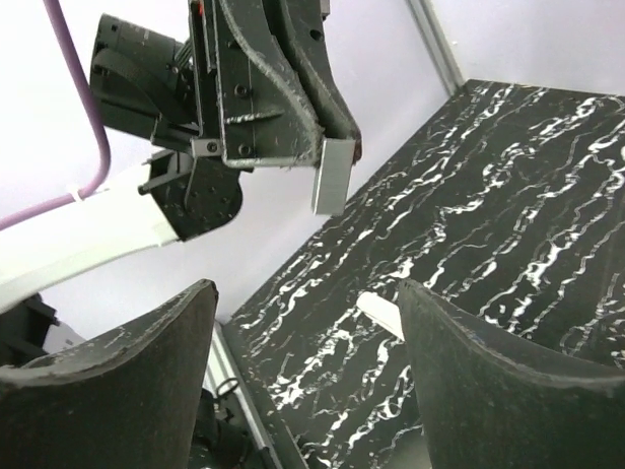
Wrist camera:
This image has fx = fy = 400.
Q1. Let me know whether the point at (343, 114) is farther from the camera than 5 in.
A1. Yep.

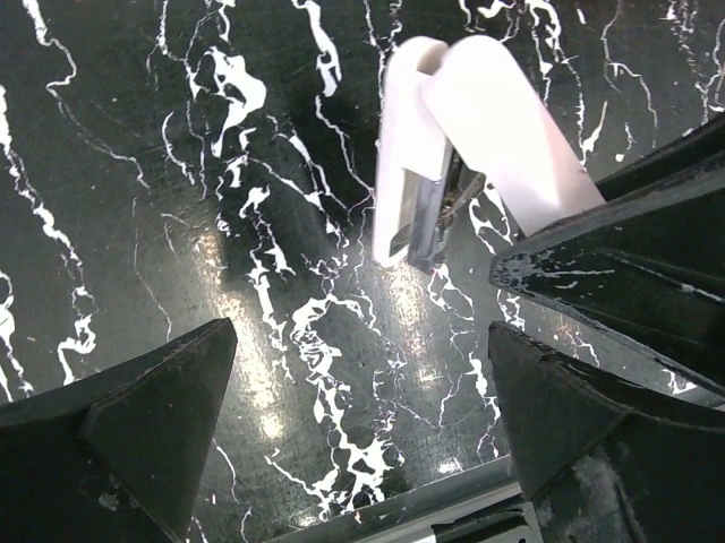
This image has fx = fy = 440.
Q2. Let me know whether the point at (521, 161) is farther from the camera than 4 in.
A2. Yep.

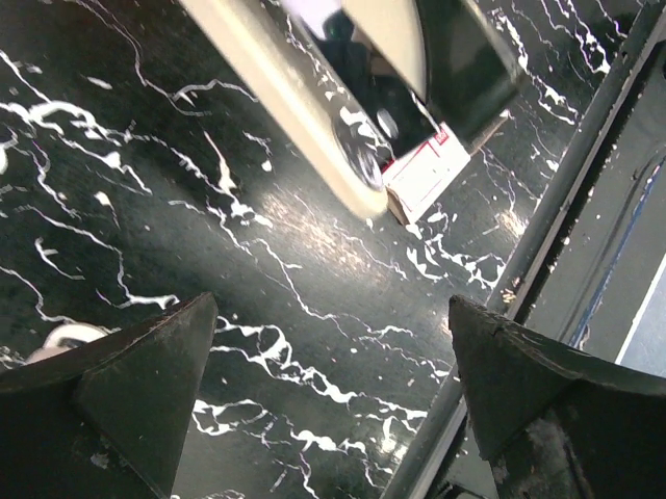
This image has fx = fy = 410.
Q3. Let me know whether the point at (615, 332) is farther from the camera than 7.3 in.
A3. Yep.

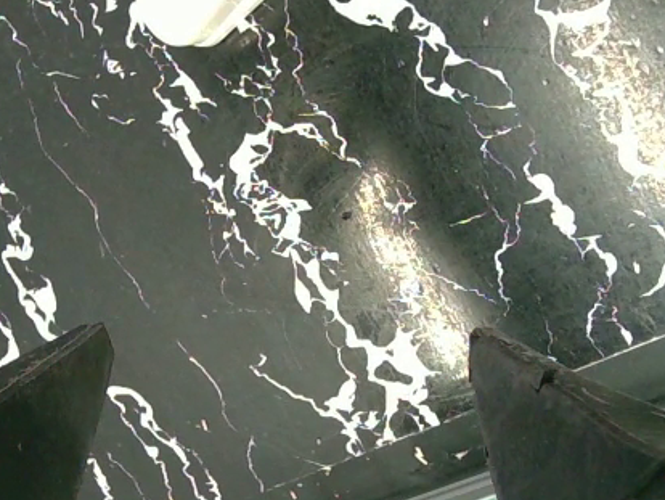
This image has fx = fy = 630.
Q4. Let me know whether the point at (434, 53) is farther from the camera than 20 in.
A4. Nope.

